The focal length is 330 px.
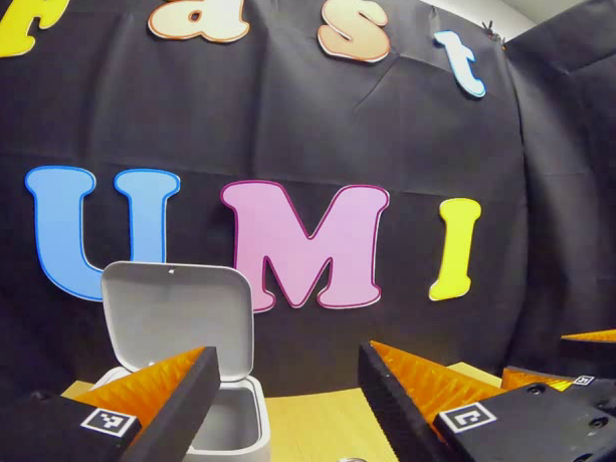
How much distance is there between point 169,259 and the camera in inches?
23.28

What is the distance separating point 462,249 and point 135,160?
80.9cm

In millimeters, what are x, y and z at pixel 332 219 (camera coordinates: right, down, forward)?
(50, -26, 663)

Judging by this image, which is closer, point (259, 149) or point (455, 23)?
point (259, 149)

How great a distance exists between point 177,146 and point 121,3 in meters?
0.43

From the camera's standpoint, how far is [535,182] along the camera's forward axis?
32.21 inches

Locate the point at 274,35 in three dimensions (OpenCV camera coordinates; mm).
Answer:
(-68, -485, 581)

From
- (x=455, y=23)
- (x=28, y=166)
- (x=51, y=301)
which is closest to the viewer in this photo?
(x=28, y=166)

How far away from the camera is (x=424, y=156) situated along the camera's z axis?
0.71 meters

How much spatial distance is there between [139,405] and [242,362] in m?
0.34

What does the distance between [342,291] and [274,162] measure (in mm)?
349

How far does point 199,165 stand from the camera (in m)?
0.58

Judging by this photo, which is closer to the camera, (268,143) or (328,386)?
(268,143)

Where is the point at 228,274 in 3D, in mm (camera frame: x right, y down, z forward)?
(-94, 61, 374)

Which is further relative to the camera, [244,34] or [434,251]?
[434,251]

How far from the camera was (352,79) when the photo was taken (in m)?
0.65

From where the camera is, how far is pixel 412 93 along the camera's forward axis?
2.264 feet

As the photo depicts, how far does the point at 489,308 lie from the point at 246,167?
0.84 m

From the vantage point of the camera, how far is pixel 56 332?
546 millimetres

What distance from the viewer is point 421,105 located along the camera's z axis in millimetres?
700

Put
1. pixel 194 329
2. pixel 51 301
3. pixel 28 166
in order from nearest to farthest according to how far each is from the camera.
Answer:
pixel 194 329 < pixel 28 166 < pixel 51 301

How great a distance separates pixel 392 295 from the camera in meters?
0.74

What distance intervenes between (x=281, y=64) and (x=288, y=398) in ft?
3.02
